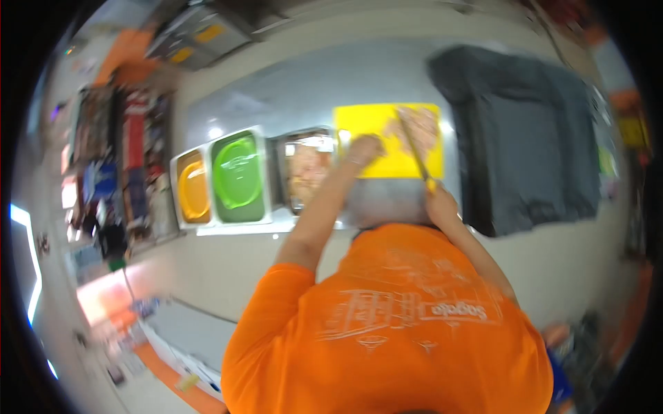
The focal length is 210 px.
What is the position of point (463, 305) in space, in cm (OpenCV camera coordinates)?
(16.2, 12.1, 21.1)

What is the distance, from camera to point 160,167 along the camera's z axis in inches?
70.97

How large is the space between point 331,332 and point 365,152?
473mm

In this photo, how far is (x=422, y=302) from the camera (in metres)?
0.24

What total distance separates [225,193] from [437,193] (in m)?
0.69

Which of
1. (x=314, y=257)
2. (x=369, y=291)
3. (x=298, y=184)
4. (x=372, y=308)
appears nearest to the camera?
(x=372, y=308)

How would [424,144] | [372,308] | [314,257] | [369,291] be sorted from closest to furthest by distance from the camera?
[372,308] → [369,291] → [314,257] → [424,144]

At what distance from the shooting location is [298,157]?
2.345ft

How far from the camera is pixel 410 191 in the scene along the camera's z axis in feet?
2.07

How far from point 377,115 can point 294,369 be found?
66.6 centimetres

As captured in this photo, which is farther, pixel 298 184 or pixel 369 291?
pixel 298 184

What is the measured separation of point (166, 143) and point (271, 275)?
7.930 feet

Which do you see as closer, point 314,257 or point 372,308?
point 372,308

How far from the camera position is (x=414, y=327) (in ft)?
0.67

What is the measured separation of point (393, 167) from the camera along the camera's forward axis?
0.63m

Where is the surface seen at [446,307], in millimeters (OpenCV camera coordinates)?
(138, 122, 218)

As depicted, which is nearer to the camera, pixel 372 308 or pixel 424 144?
pixel 372 308

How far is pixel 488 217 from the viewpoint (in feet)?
1.60

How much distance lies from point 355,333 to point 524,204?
1.906ft

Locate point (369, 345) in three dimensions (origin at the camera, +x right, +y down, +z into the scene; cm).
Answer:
(3.8, 14.7, 19.4)

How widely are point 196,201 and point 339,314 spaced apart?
2.565 ft

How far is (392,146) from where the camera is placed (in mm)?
622

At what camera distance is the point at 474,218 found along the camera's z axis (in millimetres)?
559
